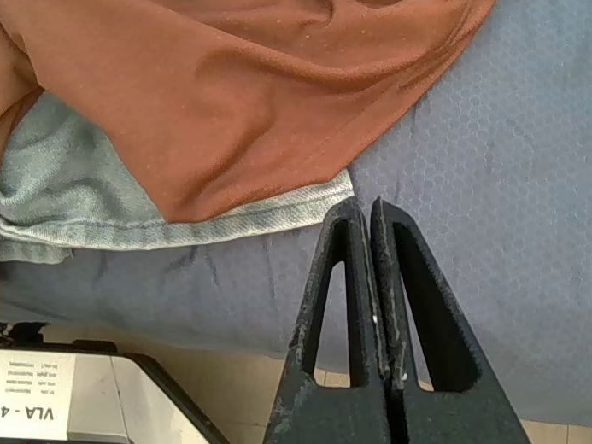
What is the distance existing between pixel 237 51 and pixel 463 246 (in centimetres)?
19.2

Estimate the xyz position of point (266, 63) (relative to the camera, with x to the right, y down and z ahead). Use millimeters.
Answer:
(-18, -98, 342)

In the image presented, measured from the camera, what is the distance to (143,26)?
1.084 feet

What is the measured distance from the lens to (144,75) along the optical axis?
33.0cm

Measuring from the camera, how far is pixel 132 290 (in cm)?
40.1

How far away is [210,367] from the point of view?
94.8 centimetres

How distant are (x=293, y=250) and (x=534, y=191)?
167 millimetres

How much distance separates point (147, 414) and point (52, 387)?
0.417ft

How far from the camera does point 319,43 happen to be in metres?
0.352

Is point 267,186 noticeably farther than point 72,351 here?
No

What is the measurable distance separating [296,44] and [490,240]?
0.181 meters

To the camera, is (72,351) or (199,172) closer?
(199,172)

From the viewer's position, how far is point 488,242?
1.186 ft

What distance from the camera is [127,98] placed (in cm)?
32.7

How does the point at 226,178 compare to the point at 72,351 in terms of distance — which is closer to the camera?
the point at 226,178

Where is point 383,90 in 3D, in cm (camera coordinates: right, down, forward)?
(5.8, -8.7, 36.3)

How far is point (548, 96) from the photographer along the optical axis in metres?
0.363

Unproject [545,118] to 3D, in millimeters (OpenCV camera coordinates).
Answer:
(169, -70, 362)

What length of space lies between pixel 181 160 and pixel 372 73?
0.131 m

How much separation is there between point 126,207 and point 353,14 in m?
0.194

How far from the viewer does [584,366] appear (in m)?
0.360
